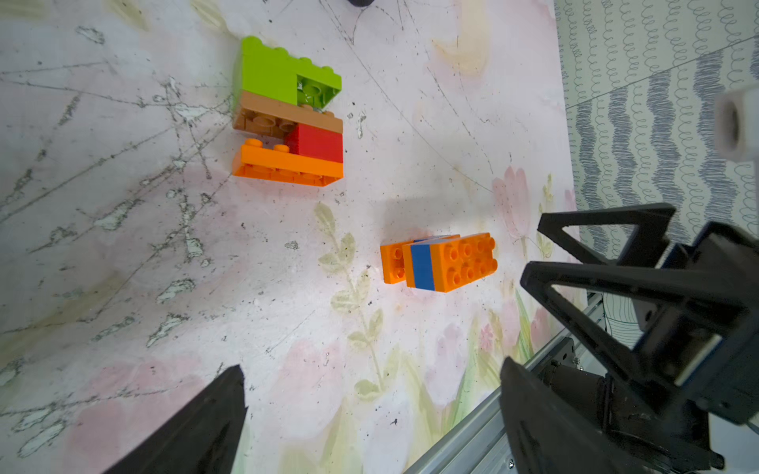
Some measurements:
Quick one: gripper-relative move to the green brick, all three components? [cm]
5.9cm left, 9.4cm up, 11.6cm forward.
